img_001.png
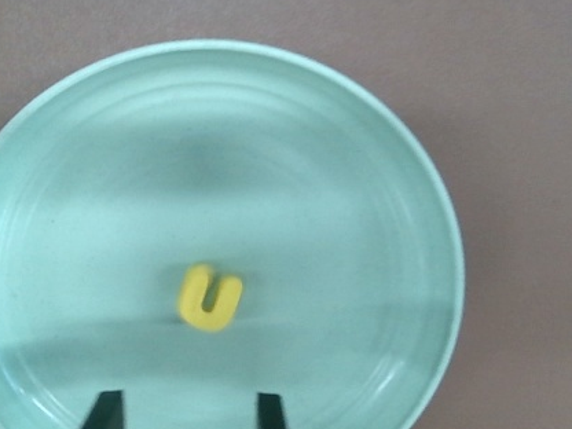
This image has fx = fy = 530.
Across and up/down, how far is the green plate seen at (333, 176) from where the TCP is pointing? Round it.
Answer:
right by 5 centimeters; up by 8 centimeters
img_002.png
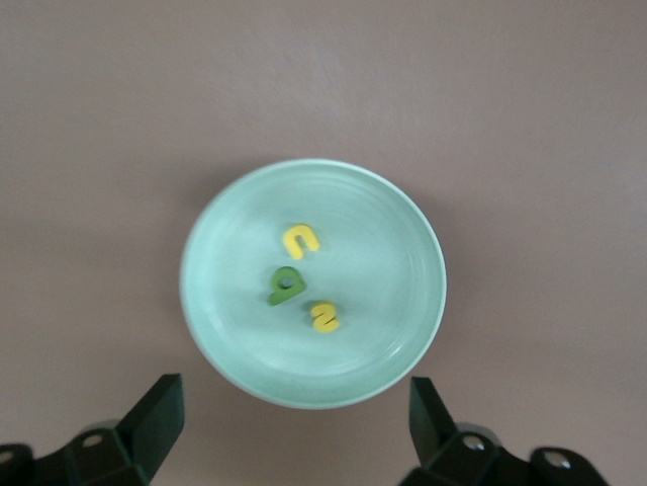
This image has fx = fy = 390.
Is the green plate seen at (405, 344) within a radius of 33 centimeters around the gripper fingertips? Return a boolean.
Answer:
true
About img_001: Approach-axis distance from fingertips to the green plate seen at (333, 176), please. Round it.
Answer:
6 centimeters
